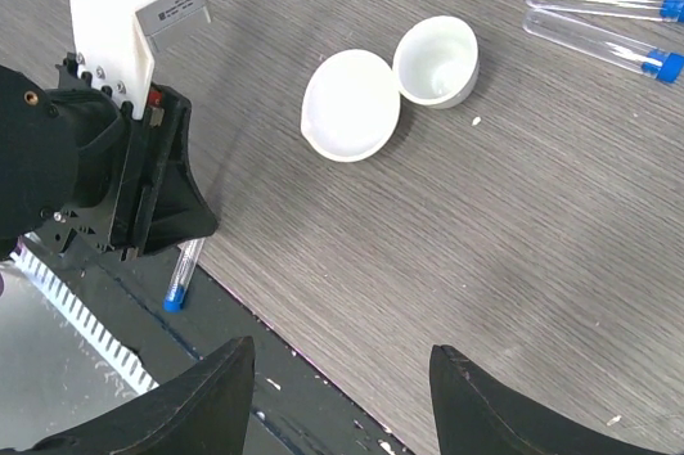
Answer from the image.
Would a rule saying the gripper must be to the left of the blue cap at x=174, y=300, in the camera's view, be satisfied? no
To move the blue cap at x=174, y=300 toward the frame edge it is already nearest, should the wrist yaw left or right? right
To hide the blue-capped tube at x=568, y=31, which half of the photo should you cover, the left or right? right
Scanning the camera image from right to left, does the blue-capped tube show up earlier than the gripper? yes
